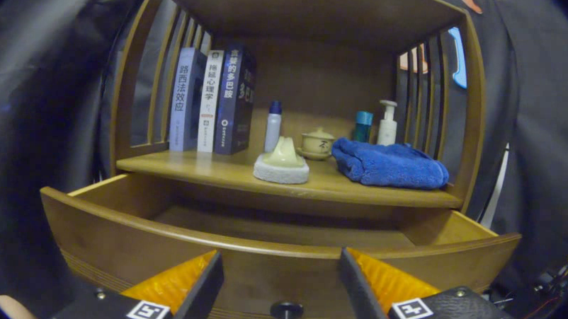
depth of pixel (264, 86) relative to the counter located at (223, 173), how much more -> ~29.6cm.
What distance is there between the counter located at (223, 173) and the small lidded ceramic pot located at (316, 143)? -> ~26.0cm.
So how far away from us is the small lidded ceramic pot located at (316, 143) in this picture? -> ~50.3cm.
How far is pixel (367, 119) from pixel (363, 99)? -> ~11.5cm.
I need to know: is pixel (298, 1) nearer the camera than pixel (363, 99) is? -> Yep.
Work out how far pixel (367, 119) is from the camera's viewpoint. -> ~51.8cm.
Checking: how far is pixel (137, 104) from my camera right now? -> ~60.1cm.
